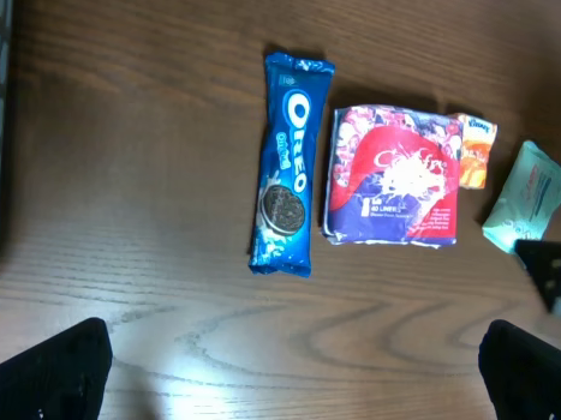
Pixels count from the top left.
### From the image, estimate how long the green packet at (538, 184) really is.
(A) 83 mm (B) 122 mm
(B) 122 mm

### Could you estimate how far the green packet at (538, 184) is from the camera?
(A) 627 mm (B) 436 mm
(B) 436 mm

